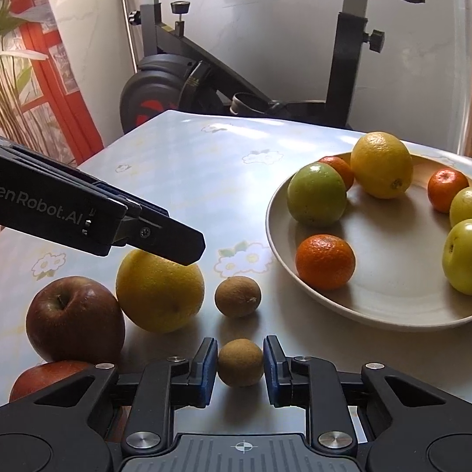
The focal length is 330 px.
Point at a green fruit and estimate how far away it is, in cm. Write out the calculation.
Position in the image: (316, 195)
Endpoints: (287, 194), (346, 194)
Size in the image = 346 - 287 = 59 px
True size ≈ 4.4 cm
Depth = focal length × true size / size in the image = 330 × 4.4 / 59 = 24.6 cm
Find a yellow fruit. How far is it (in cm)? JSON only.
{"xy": [159, 292], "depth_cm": 18.1}
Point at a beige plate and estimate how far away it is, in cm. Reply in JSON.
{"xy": [399, 286], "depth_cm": 20.0}
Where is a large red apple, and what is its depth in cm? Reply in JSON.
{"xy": [74, 318], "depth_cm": 16.5}
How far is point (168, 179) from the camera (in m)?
0.363
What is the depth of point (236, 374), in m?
0.129
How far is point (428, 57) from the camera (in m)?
0.672
